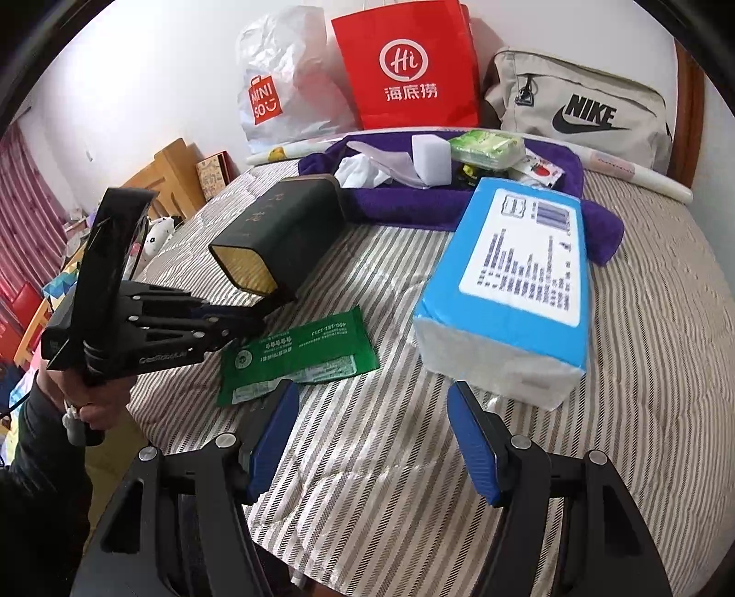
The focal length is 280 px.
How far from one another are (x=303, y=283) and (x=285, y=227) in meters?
0.057

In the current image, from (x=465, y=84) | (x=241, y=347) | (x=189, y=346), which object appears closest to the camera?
(x=189, y=346)

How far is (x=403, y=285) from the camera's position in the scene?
0.226 m

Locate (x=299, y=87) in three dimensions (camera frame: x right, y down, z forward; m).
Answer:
(-0.133, -0.408, 0.381)

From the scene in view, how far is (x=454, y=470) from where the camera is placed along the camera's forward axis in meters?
0.135

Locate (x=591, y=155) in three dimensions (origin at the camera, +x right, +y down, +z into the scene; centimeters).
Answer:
(32.5, -23.4, 27.8)

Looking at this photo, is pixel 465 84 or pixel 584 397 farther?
pixel 465 84

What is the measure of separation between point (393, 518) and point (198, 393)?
0.594 feet

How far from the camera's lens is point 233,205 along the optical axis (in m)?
0.433

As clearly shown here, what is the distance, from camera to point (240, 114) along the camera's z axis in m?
0.467

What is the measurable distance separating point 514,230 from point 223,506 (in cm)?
18.8

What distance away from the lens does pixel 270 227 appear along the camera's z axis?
209mm

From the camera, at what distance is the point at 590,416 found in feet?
0.420

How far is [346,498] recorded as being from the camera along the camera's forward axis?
0.446 feet

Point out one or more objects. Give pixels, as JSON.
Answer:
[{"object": "striped quilted bed", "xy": [460, 459]}]

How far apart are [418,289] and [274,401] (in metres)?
0.154

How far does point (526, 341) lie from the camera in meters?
0.110
